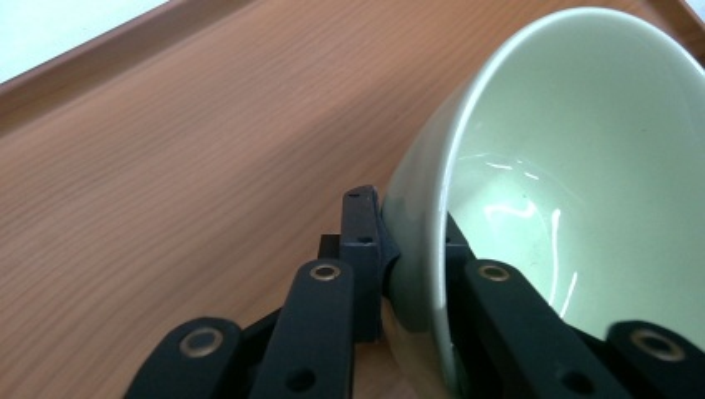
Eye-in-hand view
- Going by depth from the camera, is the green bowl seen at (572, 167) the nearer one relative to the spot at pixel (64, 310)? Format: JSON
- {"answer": false}
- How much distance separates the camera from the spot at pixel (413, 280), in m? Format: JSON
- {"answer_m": 0.078}
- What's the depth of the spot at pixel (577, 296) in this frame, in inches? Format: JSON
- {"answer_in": 6.1}
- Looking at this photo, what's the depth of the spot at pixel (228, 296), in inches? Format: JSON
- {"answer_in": 4.9}
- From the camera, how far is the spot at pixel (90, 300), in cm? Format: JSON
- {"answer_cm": 11.3}
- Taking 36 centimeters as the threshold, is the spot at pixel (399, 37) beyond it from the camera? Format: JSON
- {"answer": false}
